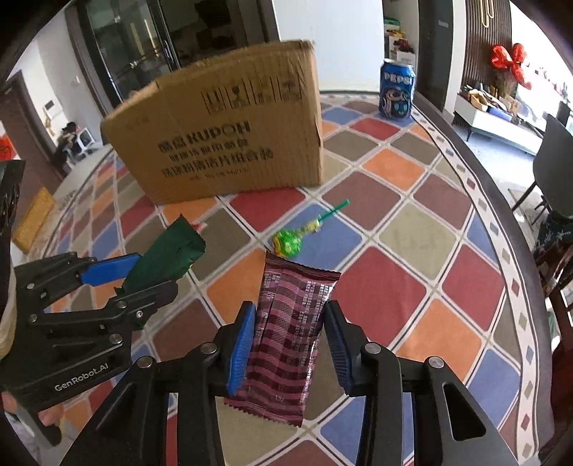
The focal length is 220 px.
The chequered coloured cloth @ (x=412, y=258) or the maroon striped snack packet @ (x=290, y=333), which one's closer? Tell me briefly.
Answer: The maroon striped snack packet is nearer the lens.
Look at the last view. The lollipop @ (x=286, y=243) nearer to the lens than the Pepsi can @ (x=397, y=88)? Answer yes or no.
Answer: Yes
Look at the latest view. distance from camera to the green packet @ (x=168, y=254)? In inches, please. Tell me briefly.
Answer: Roughly 5.5 inches.
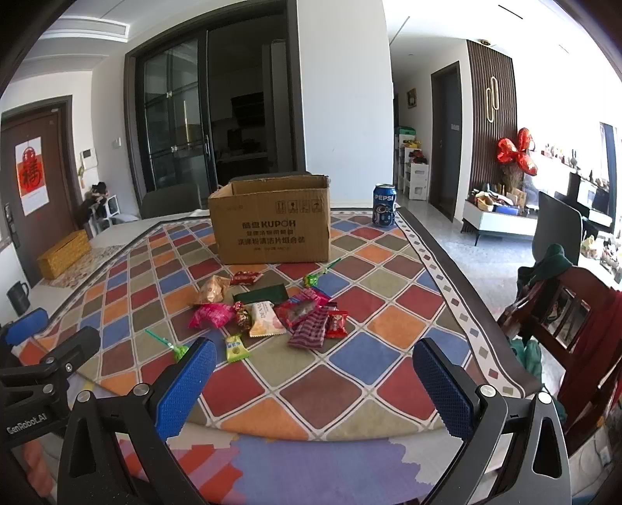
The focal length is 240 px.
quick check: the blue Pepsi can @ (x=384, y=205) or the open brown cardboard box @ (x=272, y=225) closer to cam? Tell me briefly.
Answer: The open brown cardboard box, by the look of it.
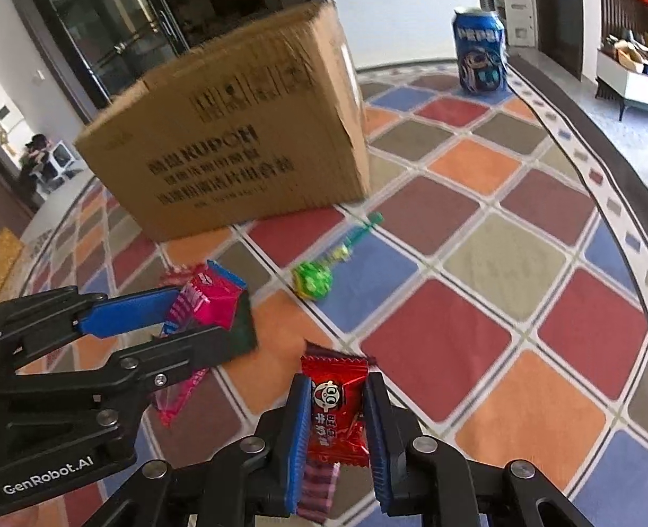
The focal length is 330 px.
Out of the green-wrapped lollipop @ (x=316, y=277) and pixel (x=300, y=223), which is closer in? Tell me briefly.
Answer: I'd say the green-wrapped lollipop @ (x=316, y=277).
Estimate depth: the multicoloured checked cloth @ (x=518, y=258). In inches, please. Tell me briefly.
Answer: Depth: 7.4 inches.
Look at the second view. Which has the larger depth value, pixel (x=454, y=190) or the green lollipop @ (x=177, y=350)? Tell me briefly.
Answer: Pixel (x=454, y=190) is further.
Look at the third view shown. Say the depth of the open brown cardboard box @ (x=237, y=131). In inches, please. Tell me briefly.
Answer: Close to 8.3 inches.
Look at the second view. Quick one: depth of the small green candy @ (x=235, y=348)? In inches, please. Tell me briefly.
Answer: Depth: 11.1 inches.
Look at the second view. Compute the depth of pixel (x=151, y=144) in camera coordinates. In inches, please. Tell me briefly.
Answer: 59.9 inches, roughly.
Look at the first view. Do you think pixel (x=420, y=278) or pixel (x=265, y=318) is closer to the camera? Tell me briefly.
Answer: Pixel (x=265, y=318), it seems.
